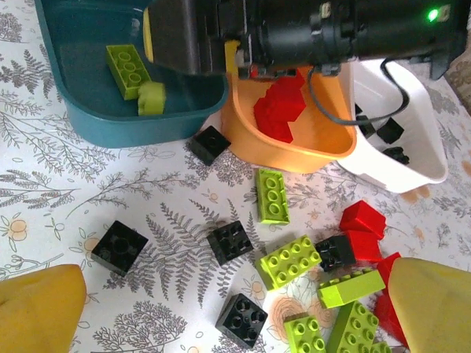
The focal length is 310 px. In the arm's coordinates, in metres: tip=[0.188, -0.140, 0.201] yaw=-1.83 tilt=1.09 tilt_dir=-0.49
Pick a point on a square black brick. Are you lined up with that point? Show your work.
Square black brick: pixel (229, 240)
Going straight down, the gripper lands at: (137, 333)
Offset right in the picture: about 0.069 m
Offset up in the picture: about 0.077 m
Picture right, in the arm's axes = (cos(yaw), sin(yaw)) = (cos(-1.83), sin(-1.83)) = (-0.256, -0.967)
Picture up, in the arm's axes = (-sin(yaw), cos(yaw)) = (0.967, -0.256)
Move = offset right * picture right + offset up * picture up = 0.069 * (-0.256, -0.967) + 0.077 * (0.967, -0.256) = (0.057, -0.086) m
Target = tip + move = (0.188, -0.140) + (0.057, -0.086) = (0.245, -0.226) m
Length of the move = sqrt(0.057^2 + (-0.086)^2) = 0.103 m
Lined up (within 0.02 m)? 0.103 >= 0.02, so no
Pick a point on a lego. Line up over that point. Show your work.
Lego: pixel (120, 246)
Going straight down, the gripper lands at: (137, 333)
Offset right in the picture: about -0.027 m
Offset up in the picture: about 0.058 m
Picture right, in the arm's axes = (cos(yaw), sin(yaw)) = (cos(-1.83), sin(-1.83)) = (-0.256, -0.967)
Picture up, in the arm's axes = (-sin(yaw), cos(yaw)) = (0.967, -0.256)
Move = offset right * picture right + offset up * picture up = -0.027 * (-0.256, -0.967) + 0.058 * (0.967, -0.256) = (0.063, 0.011) m
Target = tip + move = (0.188, -0.140) + (0.063, 0.011) = (0.251, -0.129) m
Length of the move = sqrt(0.063^2 + 0.011^2) = 0.064 m
Lined up before moving (within 0.02 m)? 0.064 >= 0.02, so no
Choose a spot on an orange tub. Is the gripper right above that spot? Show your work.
Orange tub: pixel (321, 142)
Going straight down, the gripper lands at: (137, 333)
Offset right in the picture: about 0.204 m
Offset up in the picture: about 0.234 m
Picture right, in the arm's axes = (cos(yaw), sin(yaw)) = (cos(-1.83), sin(-1.83)) = (-0.256, -0.967)
Picture up, in the arm's axes = (-sin(yaw), cos(yaw)) = (0.967, -0.256)
Move = offset right * picture right + offset up * picture up = 0.204 * (-0.256, -0.967) + 0.234 * (0.967, -0.256) = (0.174, -0.257) m
Target = tip + move = (0.188, -0.140) + (0.174, -0.257) = (0.362, -0.397) m
Length of the move = sqrt(0.174^2 + (-0.257)^2) = 0.310 m
Lined up (within 0.02 m)? 0.310 >= 0.02, so no
